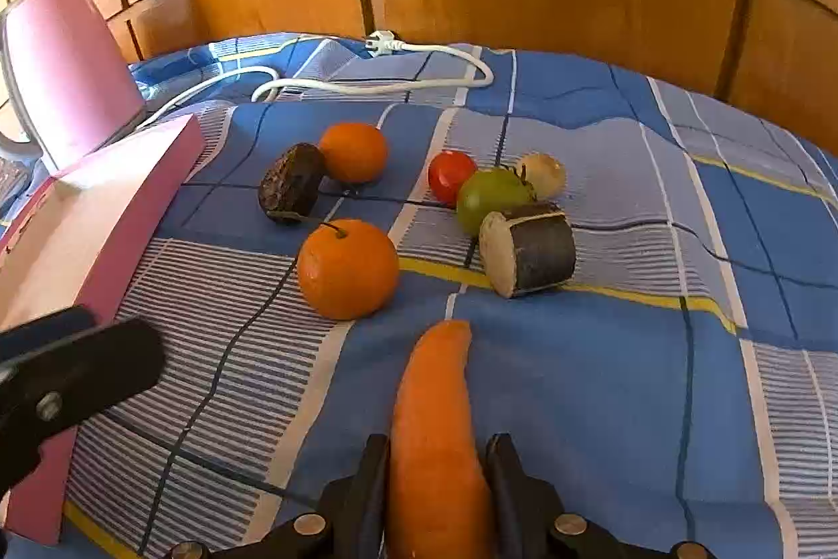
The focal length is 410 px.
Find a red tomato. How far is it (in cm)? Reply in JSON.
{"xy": [451, 174], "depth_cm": 18.6}
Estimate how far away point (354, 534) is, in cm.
7.5
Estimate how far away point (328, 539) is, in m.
0.07
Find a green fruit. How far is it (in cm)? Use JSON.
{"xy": [491, 194], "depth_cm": 16.5}
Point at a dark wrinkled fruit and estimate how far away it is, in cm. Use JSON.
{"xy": [292, 184], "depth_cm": 18.0}
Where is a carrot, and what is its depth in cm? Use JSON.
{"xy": [438, 458], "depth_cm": 9.9}
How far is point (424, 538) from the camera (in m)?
0.08
